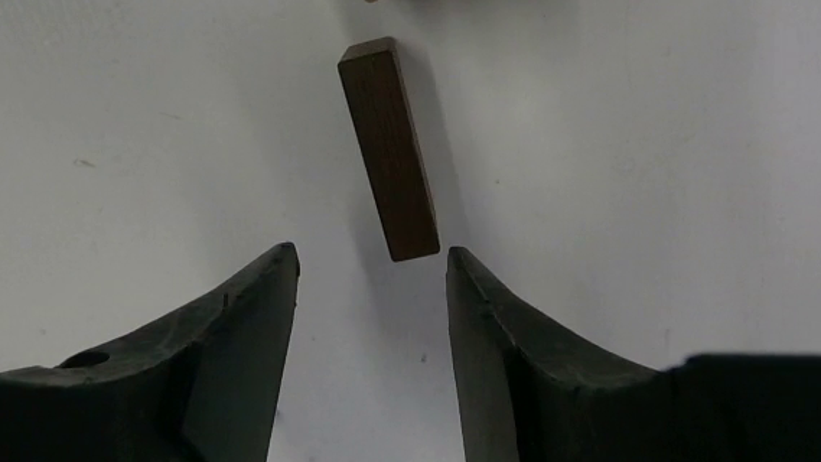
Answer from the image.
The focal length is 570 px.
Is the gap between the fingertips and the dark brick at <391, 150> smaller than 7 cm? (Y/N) Y
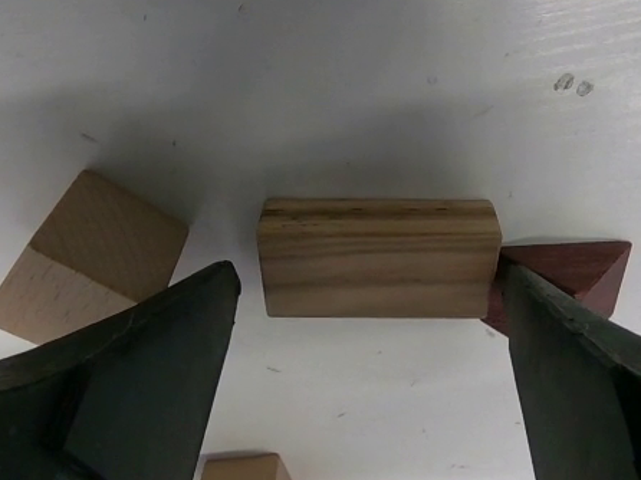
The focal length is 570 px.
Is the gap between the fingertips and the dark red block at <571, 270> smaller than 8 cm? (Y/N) Y
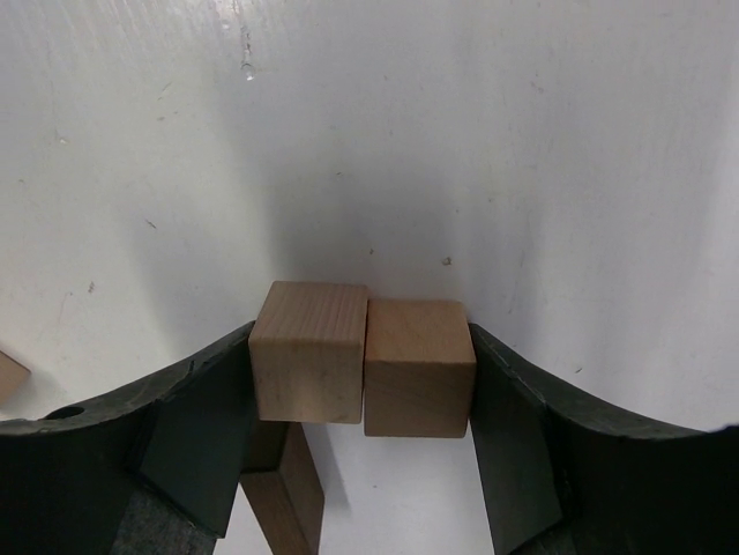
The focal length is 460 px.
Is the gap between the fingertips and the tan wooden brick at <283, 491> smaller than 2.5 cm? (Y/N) N
